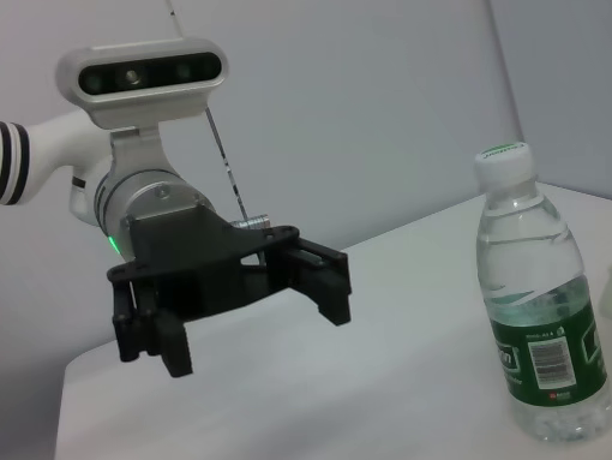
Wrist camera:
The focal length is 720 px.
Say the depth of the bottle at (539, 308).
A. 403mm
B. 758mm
A
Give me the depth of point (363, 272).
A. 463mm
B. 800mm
B
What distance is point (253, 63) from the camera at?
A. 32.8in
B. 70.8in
A
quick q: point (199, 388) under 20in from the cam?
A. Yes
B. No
B
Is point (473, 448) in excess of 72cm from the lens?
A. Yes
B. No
B
